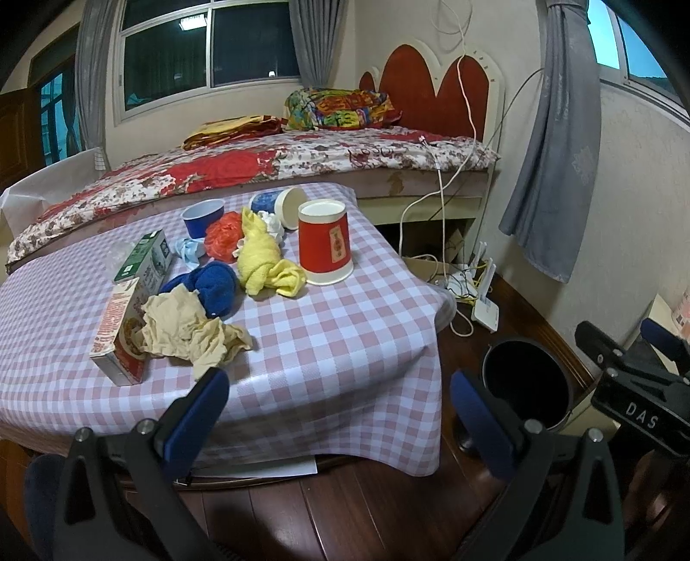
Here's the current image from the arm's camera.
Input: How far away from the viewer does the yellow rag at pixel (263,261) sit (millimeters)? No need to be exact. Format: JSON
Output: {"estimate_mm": 275}
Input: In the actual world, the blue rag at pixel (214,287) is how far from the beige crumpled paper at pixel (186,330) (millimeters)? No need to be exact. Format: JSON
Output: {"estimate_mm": 59}
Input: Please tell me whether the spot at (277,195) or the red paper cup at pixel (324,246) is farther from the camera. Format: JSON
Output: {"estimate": "spot at (277,195)"}
